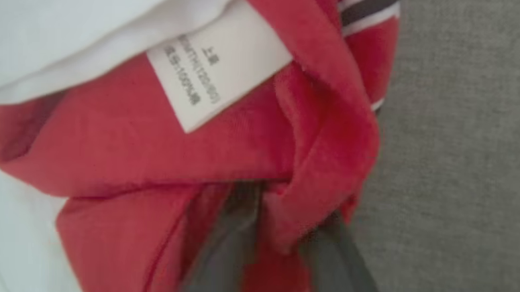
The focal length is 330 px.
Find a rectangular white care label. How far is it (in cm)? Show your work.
Position in the image: (211, 64)
Opposite edges: (200, 28), (240, 97)
Size in pixels = sqrt((240 - 200)^2 + (97 - 28)^2) = 80 px
True size: about 1.9 cm
Depth = focal length * true size / size in pixels = 330 * 1.9 / 80 = 7.8 cm
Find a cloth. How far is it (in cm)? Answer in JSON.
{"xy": [92, 141], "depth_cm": 9.0}
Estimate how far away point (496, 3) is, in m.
0.092
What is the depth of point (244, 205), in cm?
8.0
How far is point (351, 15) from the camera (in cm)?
7.5
